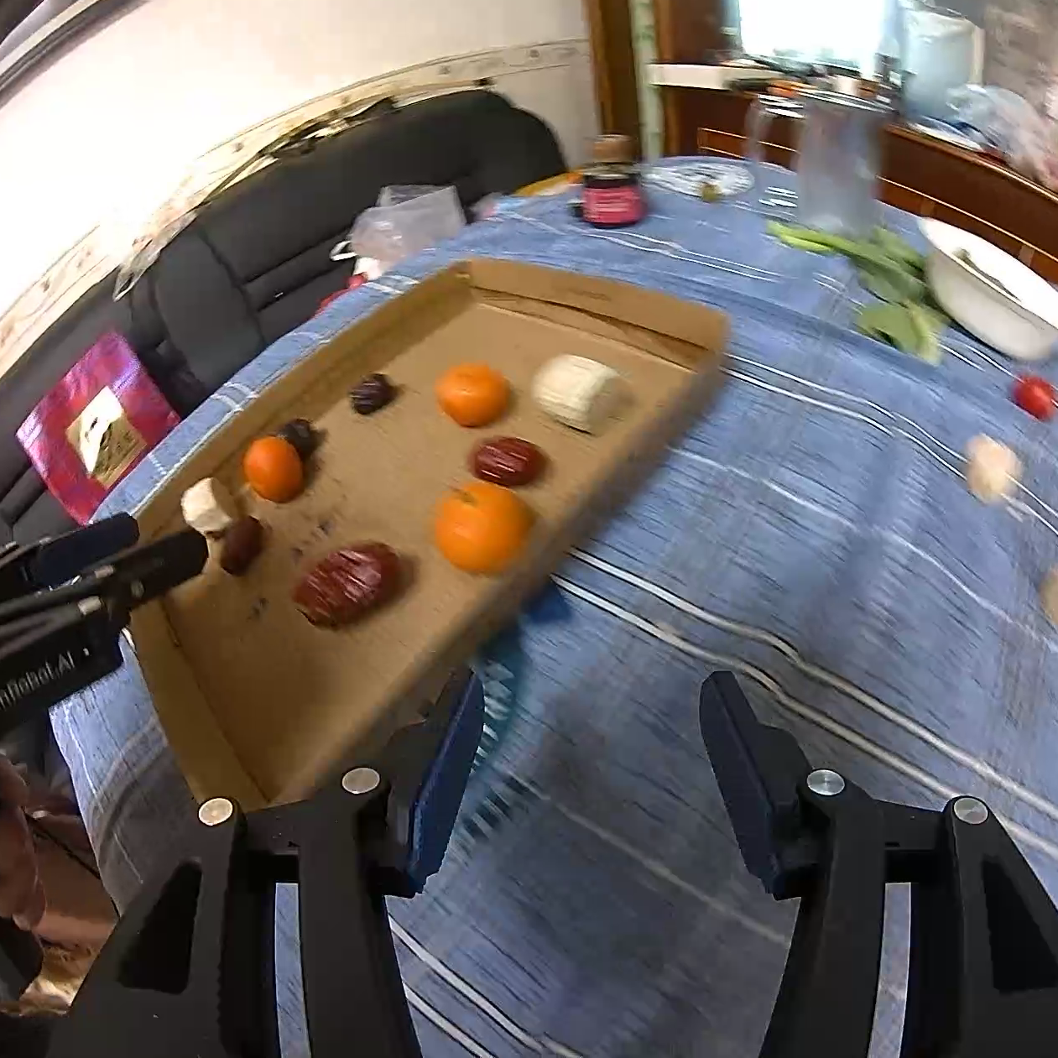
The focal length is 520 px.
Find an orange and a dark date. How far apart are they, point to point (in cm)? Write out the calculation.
Orange: at (482, 525), depth ~ 18.5 cm
Dark date: at (356, 578), depth ~ 18.1 cm
Offset across the image ~ 5.3 cm
Depth offset = 18.5 - 18.1 = 0.4 cm
Total distance = sqrt(offset across the image**2 + depth offset**2) = sqrt(5.3**2 + 0.4**2) = 5.3 cm
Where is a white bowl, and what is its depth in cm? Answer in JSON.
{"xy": [995, 298], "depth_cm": 23.0}
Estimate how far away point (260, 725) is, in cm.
17.1
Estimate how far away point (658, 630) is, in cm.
18.4
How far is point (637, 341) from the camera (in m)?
0.277
